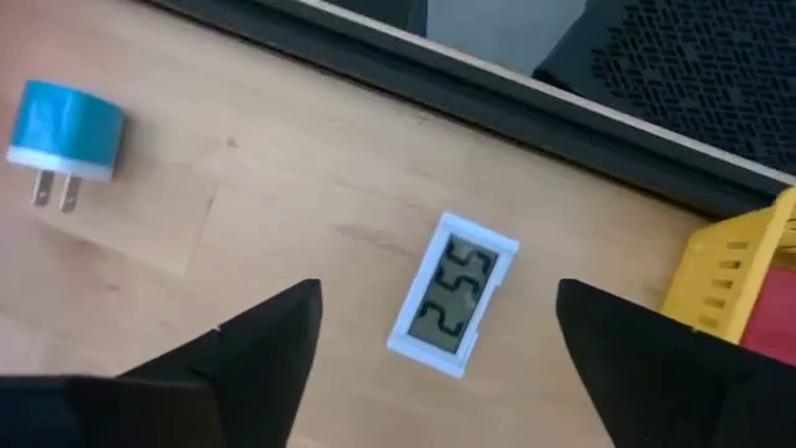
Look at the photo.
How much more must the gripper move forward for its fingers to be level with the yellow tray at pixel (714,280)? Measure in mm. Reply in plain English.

Roughly 30 mm.

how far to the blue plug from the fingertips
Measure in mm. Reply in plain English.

156 mm in a straight line.

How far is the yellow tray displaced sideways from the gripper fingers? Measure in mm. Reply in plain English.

I'd say 102 mm right.

